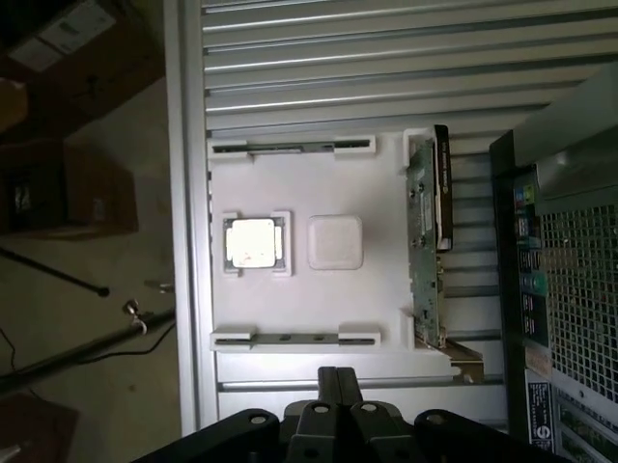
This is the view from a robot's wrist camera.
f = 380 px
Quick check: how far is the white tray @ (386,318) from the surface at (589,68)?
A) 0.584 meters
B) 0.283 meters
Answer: B
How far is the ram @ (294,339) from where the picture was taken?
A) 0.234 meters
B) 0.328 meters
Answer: B
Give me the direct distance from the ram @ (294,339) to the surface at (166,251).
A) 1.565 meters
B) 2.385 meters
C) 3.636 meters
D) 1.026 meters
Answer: D
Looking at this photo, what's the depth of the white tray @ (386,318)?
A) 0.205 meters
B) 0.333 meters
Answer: B
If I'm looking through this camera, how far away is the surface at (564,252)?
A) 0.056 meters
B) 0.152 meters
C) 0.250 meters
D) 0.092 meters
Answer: C
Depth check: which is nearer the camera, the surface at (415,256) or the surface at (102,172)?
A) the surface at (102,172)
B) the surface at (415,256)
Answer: B
